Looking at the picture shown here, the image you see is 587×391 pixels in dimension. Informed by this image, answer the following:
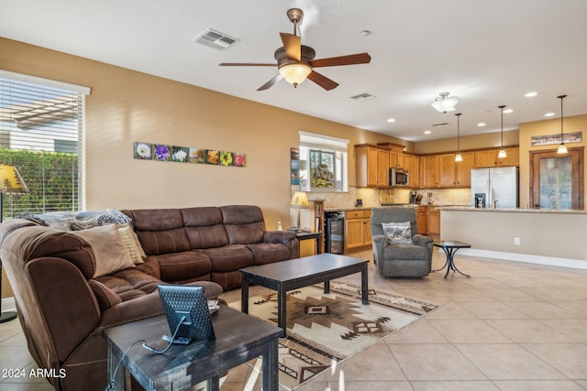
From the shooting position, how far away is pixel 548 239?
17.9 feet

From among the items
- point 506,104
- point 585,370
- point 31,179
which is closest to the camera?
point 585,370

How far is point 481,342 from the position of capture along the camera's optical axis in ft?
8.48

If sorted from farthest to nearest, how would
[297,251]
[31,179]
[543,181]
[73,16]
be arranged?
[543,181]
[297,251]
[31,179]
[73,16]

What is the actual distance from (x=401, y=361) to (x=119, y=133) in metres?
3.94

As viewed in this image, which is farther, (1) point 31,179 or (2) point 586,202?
(2) point 586,202

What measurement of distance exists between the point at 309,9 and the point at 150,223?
2.95 m

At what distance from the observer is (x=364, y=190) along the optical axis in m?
7.96

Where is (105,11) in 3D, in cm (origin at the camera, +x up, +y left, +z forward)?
(163, 165, 279)

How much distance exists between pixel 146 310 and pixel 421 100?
5.31m

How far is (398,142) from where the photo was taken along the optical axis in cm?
912

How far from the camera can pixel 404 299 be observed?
3619 millimetres

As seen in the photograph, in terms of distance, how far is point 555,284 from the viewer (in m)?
4.24

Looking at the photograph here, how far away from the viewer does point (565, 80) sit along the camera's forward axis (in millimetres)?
4469

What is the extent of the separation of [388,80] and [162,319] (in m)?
4.17

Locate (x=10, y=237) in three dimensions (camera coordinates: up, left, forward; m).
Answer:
(-0.23, 1.53, 1.71)

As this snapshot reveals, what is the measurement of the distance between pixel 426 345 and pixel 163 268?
2.61m

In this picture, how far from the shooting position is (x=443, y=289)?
402 centimetres

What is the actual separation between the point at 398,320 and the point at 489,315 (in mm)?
954

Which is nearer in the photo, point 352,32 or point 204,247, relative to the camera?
point 352,32

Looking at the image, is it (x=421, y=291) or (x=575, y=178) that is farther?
(x=575, y=178)

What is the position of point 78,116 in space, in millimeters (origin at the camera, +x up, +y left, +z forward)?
(927, 2529, 3721)

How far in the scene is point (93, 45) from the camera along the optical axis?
11.2 feet
